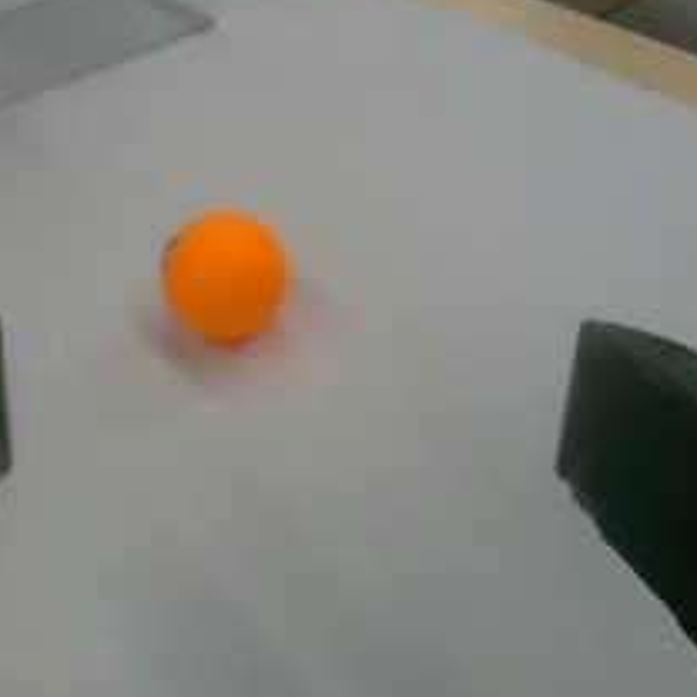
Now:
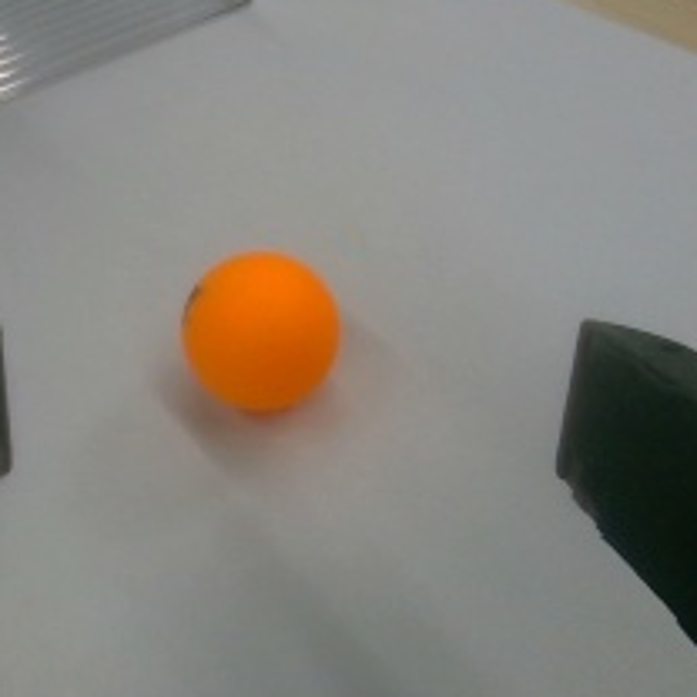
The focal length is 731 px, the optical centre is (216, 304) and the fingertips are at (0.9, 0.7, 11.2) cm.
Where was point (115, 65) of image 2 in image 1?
[97, 77]
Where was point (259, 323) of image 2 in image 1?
[223, 263]
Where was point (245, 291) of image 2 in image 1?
[212, 241]
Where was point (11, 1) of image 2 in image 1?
[7, 22]
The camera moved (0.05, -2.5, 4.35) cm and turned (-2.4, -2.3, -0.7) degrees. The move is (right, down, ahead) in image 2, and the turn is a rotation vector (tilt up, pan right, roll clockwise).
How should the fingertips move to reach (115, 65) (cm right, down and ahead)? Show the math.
Match in image 1: (97, 77)
Lens distortion: small
Corrected for the turn = (97, 77) rotated by (2.4, 2.3, 0.7) degrees = (128, 43)
Disparity in y = 43 − 65 = -22 px
Pixels from centre = 43 − 304 = -261 px
Depth = (focal length × move down − pixels from centre × move ahead) ÷ disparity = (731 × (-2.5) − (-261) × 4.35) ÷ (-22) = (-1827.5 − (-1135.35)) ÷ (-22) = -692.15 ÷ (-22) = 31.5 cm
Right of the camera = (x − centre x) × depth ÷ focal length = (115 − 216) × 31.5 ÷ 731 = -4.4 cm
Down from the camera = (y − centre y) × depth ÷ focal length = (65 − 304) × 31.5 ÷ 731 = -10.3 cm
Offset = (right, down, depth) − fingertips = (-4.4, -10.3, 31.5) − (0.9, 0.7, 11.2) = (-5.3, -11.0, 20.3) cm
Would the fingertips close on that exact spot? no
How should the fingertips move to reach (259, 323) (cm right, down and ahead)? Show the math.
Match in image 1: (223, 263)
Lens distortion: small
Corrected for the turn = (223, 263) rotated by (2.4, 2.3, 0.7) degrees = (253, 232)
Disparity in y = 232 − 323 = -91 px
Pixels from centre = 232 − 304 = -72 px
Depth = (focal length × move down − pixels from centre × move ahead) ÷ disparity = (731 × (-2.5) − (-72) × 4.35) ÷ (-91) = (-1827.5 − (-313.2)) ÷ (-91) = -1514.3 ÷ (-91) = 16.6 cm
Right of the camera = (x − centre x) × depth ÷ focal length = (259 − 216) × 16.6 ÷ 731 = 1.0 cm
Down from the camera = (y − centre y) × depth ÷ focal length = (323 − 304) × 16.6 ÷ 731 = 0.4 cm
Offset = (right, down, depth) − fingertips = (1.0, 0.4, 16.6) − (0.9, 0.7, 11.2) = (0.1, -0.3, 5.4) cm
Would the fingertips close on that exact spot? no
